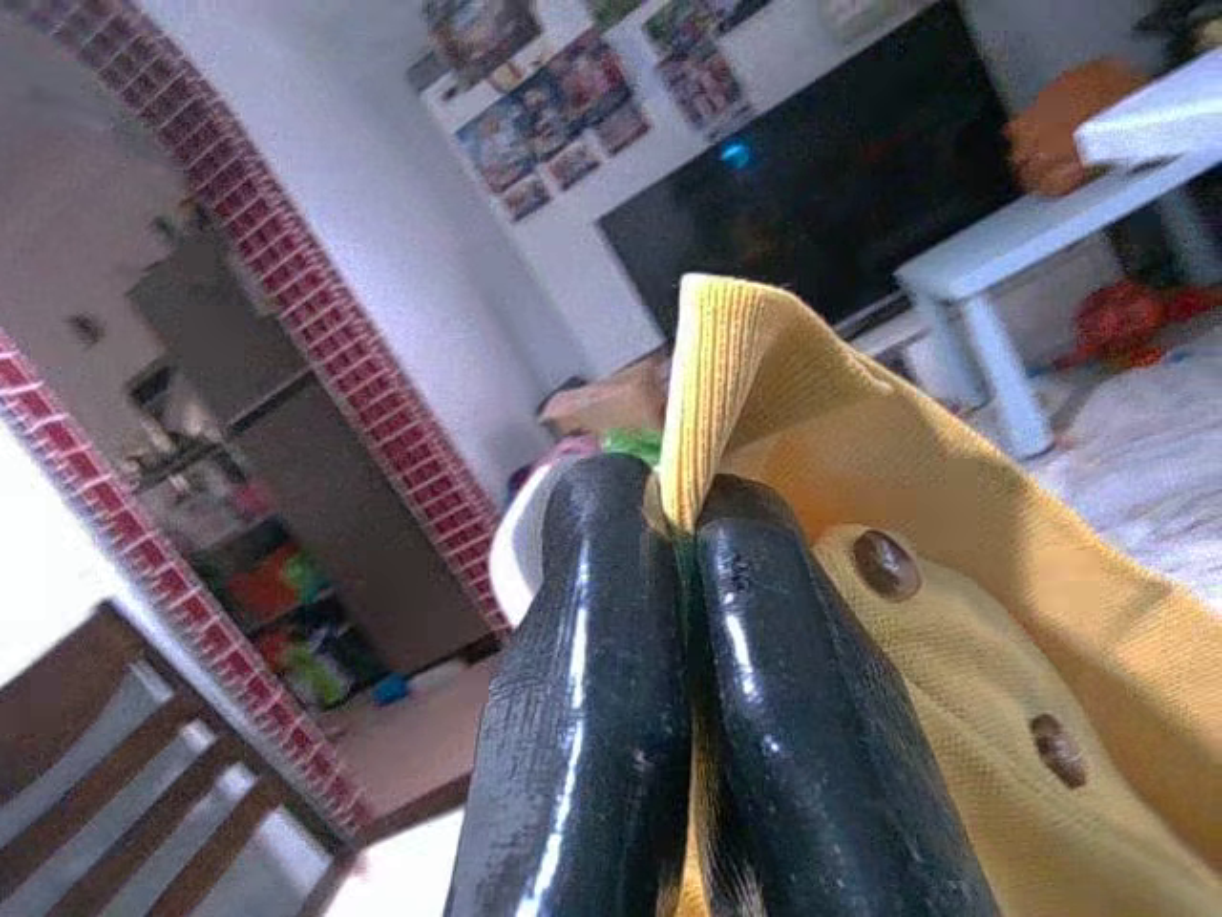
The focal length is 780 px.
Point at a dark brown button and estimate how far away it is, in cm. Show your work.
Pixel: (888, 572)
Endpoints: (858, 539), (912, 593)
Size in pixels = √((912 - 858)² + (593 - 539)²) = 76 px
Actual size ≈ 1.0 cm
Distance = focal length · actual size / size in pixels = 780 · 1.0 / 76 = 10.3 cm
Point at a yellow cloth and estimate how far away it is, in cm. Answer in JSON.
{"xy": [1028, 621], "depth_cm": 12.1}
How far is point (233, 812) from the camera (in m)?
0.98
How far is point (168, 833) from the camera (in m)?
0.92
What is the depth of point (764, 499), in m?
0.08
